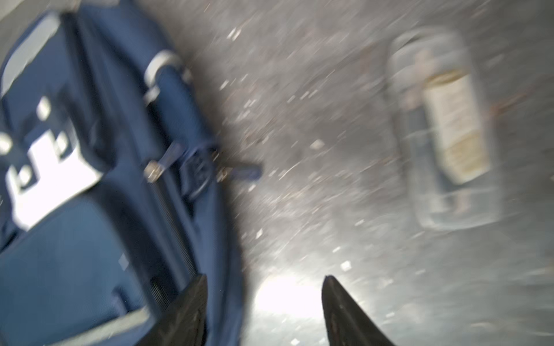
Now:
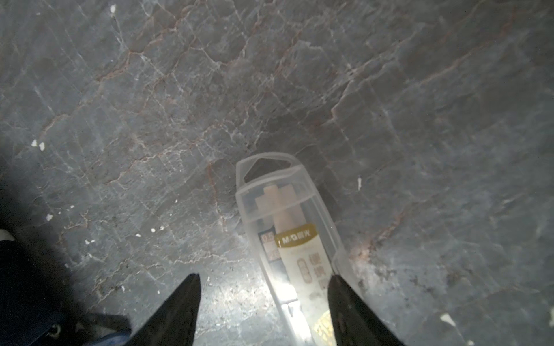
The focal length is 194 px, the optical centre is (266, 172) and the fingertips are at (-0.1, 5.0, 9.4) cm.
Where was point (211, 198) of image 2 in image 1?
[362, 70]
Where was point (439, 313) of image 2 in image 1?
out of view
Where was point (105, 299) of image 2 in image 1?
[247, 148]
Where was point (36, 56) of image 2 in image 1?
out of view
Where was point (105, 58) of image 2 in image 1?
out of view
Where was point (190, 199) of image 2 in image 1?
[343, 71]
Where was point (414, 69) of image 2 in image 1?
out of view
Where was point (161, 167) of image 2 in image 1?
[327, 47]
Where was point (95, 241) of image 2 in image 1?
[257, 100]
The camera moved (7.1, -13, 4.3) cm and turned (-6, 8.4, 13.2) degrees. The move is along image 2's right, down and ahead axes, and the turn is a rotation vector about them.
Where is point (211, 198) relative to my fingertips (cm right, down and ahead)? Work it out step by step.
In image 1: (362, 70)
Lens distortion: small
Without the rotation = (362, 70) rotated by (6, -8.4, -13.2) degrees = (306, 32)
Disparity in y = 32 - 198 = -166 px
Pixels from centre = 32 - 172 = -140 px
Depth = (focal length · move down - pixels from centre · move ahead) / disparity = (194 · (-13) - (-140) · 4.3) / (-166) = (-2522 - (-602)) / (-166) = -1920 / (-166) = 11.6 cm
Right of the camera = (x - centre x) · depth / focal length = (211 - 266) · 11.6 / 194 = -3.3 cm
Down from the camera = (y - centre y) · depth / focal length = (198 - 172) · 11.6 / 194 = 1.6 cm
Offset = (right, down, depth) - fingertips = (-3.3, 1.6, 11.6) - (-0.1, 5.0, 9.4) = (-3.2, -3.4, 2.2) cm
If I closed now, would that point be between the fingertips? no
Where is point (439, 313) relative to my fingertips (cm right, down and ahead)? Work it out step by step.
In image 1: out of view, so can't triangulate
Depth by eye ≈ 10.7 cm
Right of the camera ≈ 9.6 cm
Down from the camera ≈ 7.3 cm
Offset = (right, down, depth) - fingertips = (9.6, 7.3, 10.7) - (-0.1, 5.0, 9.4) = (9.7, 2.3, 1.3) cm
If I closed now, would that point be between the fingertips? no
